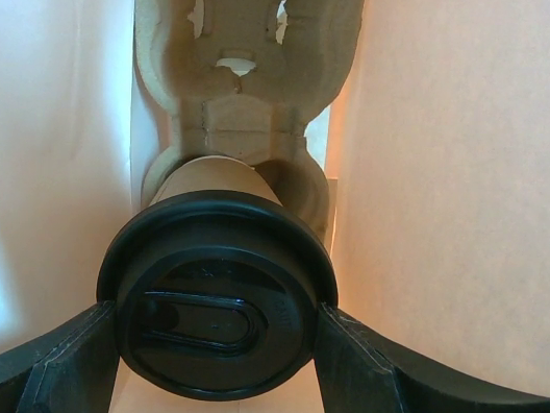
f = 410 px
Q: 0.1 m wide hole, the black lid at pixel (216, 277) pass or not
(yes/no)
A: yes
